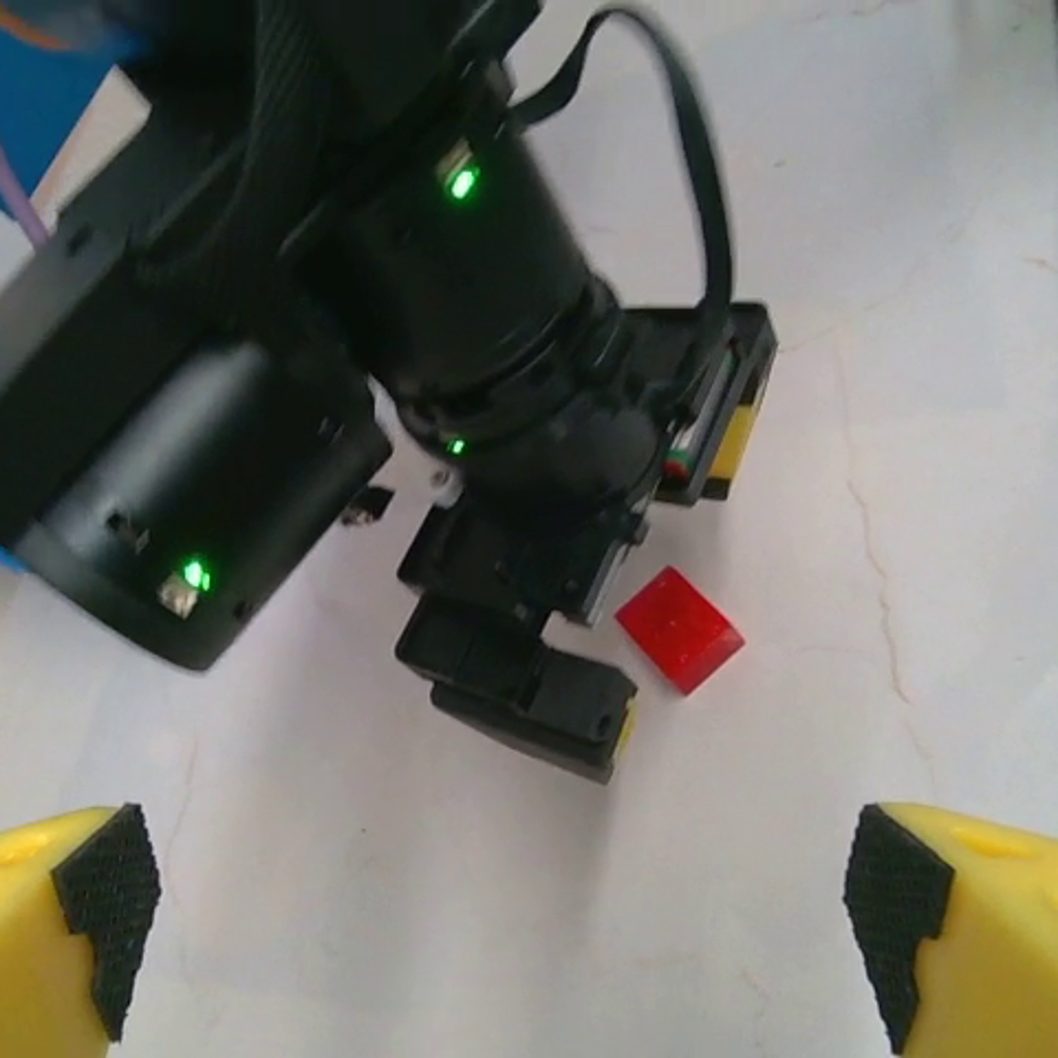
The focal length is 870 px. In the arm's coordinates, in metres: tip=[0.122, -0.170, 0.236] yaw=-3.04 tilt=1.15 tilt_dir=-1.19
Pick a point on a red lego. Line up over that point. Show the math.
Red lego: pixel (668, 618)
Spot straight below the gripper: (900, 1029)
Offset right in the image ≈ -0.044 m
Offset up in the image ≈ 0.139 m
Image right, in the arm's axes = (cos(yaw), sin(yaw)) = (cos(-3.04), sin(-3.04)) = (-0.995, -0.101)
Image up, in the arm's axes = (-sin(yaw), cos(yaw)) = (0.101, -0.995)
Move = offset right · image right + offset up · image up = -0.044 · (-0.995, -0.101) + 0.139 · (0.101, -0.995) = (0.058, -0.134) m
New position = tip + move = (0.122, -0.170) + (0.058, -0.134) = (0.180, -0.304) m
Length of the move = √(0.058² + (-0.134)²) = 0.146 m
Lined up to begin with (within 0.02 m)? 0.146 ≥ 0.02, so no
